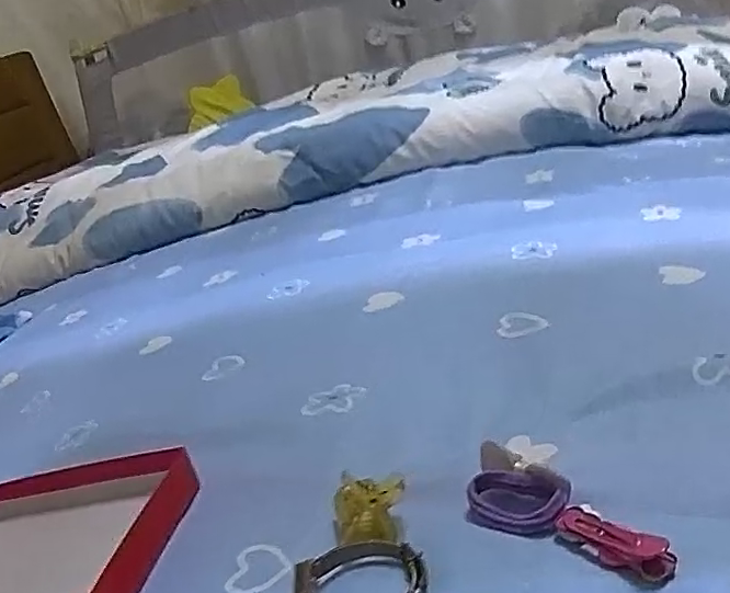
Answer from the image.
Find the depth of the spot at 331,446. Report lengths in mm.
387
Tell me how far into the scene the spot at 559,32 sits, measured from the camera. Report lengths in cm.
147.3
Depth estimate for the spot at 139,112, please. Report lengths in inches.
67.3
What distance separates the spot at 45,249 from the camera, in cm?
111.0
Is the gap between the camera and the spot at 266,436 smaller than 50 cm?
Yes.
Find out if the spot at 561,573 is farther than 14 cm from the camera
Yes.
